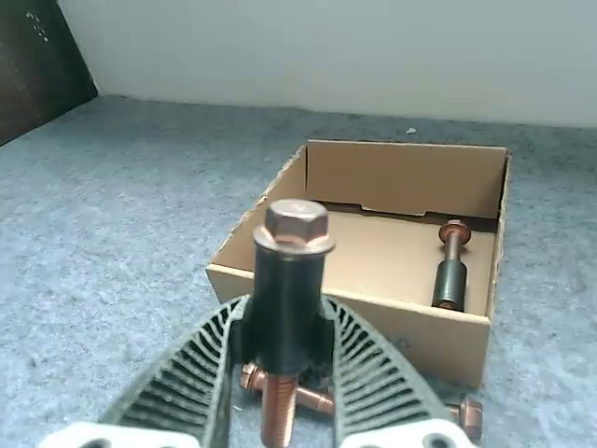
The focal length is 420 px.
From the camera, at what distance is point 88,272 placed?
336mm

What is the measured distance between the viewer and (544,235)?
0.942 feet

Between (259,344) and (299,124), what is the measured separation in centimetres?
41.0

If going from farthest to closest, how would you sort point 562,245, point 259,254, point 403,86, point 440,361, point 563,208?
point 403,86 → point 563,208 → point 562,245 → point 440,361 → point 259,254

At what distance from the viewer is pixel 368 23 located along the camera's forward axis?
42.5 centimetres

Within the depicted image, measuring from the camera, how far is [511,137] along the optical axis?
0.39m

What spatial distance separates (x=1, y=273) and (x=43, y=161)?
22.9 centimetres

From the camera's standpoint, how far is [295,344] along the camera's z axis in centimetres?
10.8

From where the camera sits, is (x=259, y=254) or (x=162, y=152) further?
(x=162, y=152)

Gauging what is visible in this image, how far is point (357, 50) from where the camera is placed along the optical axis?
1.470ft

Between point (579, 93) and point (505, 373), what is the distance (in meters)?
0.28

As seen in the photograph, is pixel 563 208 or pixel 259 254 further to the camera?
pixel 563 208

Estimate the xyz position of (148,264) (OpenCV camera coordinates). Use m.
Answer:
(-0.126, 0.031, 0.331)

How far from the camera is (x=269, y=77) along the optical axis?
0.52 m

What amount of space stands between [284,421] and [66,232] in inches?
13.73

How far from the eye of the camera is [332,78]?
48.2cm

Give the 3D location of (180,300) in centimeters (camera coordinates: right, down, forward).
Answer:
(-9.0, 5.3, 29.4)

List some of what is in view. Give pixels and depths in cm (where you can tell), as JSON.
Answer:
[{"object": "pale wall", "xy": [372, 48], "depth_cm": 43.8}, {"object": "cardboard box", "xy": [349, 284]}]
